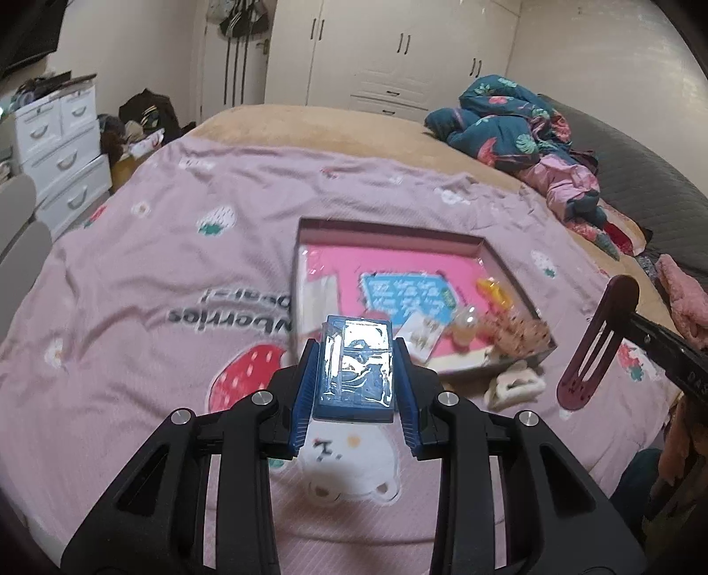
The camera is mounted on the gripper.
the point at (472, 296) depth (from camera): 0.35 metres.
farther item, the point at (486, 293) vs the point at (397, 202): The point at (397, 202).
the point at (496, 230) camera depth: 0.51 metres.
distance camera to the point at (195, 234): 0.32 metres.
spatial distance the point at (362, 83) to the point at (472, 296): 2.52 metres.
